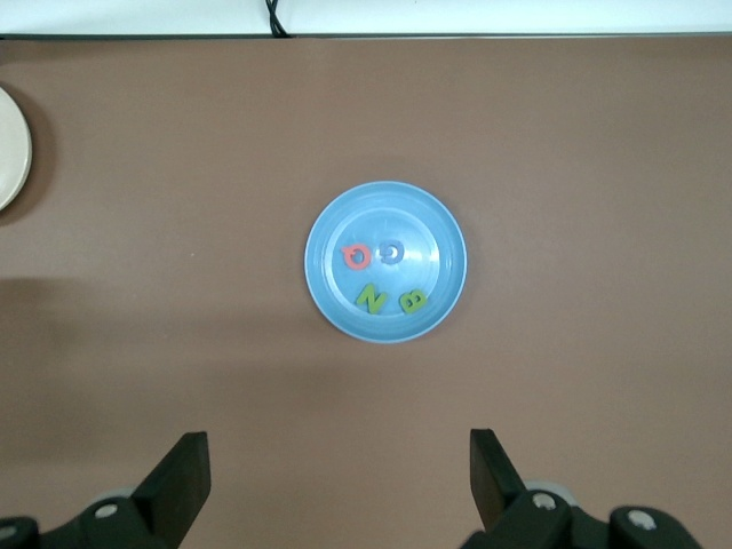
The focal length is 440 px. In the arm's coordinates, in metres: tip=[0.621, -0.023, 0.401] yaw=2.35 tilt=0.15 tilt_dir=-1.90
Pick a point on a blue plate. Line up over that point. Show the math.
Blue plate: at (386, 261)
Going straight down, the gripper lands at: (378, 329)
Gap right in the picture: about 0.011 m
Gap up in the picture: about 0.085 m
Picture right, in the arm's axes = (cos(yaw), sin(yaw)) = (cos(2.35), sin(2.35)) = (-0.703, 0.711)
Picture up, in the arm's axes = (-sin(yaw), cos(yaw)) = (-0.711, -0.703)
Move = gap right * picture right + gap up * picture up = 0.011 * (-0.703, 0.711) + 0.085 * (-0.711, -0.703) = (-0.068, -0.052) m
Target = tip + move = (0.621, -0.023) + (-0.068, -0.052) = (0.553, -0.075) m
Length of the move = sqrt((-0.068)^2 + (-0.052)^2) = 0.086 m
Lined up before the move (within 0.02 m)? 0.086 >= 0.02, so no
